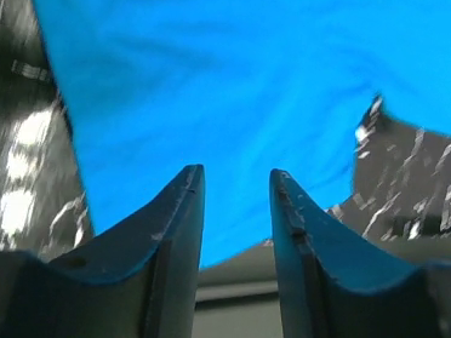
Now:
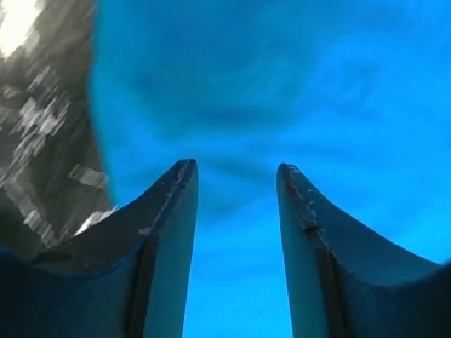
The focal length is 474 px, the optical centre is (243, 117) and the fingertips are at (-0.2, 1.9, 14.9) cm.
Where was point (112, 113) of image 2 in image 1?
[45, 3]
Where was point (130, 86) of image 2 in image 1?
out of view
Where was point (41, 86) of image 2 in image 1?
out of view
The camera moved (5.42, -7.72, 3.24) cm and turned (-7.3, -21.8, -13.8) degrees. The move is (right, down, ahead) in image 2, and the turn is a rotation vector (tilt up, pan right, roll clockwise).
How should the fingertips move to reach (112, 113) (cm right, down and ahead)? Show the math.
Same point in image 1: (45, 3)
Lens distortion: small
With the camera's turn undone = (45, 3) rotated by (7.3, 21.8, 13.8) degrees = (269, -75)
Disparity in y = -75 − 113 = -188 px
Pixels from centre = -75 − 117 = -192 px
Depth = (focal length × move down − pixels from centre × move ahead) ÷ disparity = (474 × (-7.72) − (-192) × 3.24) ÷ (-188) = (-3659.28 − (-622.08)) ÷ (-188) = -3037.2 ÷ (-188) = 16.2 cm
Right of the camera = (x − centre x) × depth ÷ focal length = (112 − 243) × 16.2 ÷ 474 = -4.5 cm
Down from the camera = (y − centre y) × depth ÷ focal length = (113 − 117) × 16.2 ÷ 474 = -0.1 cm
Offset = (right, down, depth) − fingertips = (-4.5, -0.1, 16.2) − (-0.2, 1.9, 14.9) = (-4.3, -2.0, 1.3) cm
Between the fingers? no
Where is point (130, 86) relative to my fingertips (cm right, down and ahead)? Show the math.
Same point in image 1: out of view, so can't triangulate
Depth by eye ≈ 15.6 cm
Right of the camera = (x − centre x) × depth ÷ focal length = (130 − 243) × 15.6 ÷ 474 = -3.7 cm
Down from the camera = (y − centre y) × depth ÷ focal length = (86 − 117) × 15.6 ÷ 474 = -1.0 cm
Offset = (right, down, depth) − fingertips = (-3.7, -1.0, 15.6) − (-0.2, 1.9, 14.9) = (-3.5, -2.9, 0.7) cm
Between the fingers? no
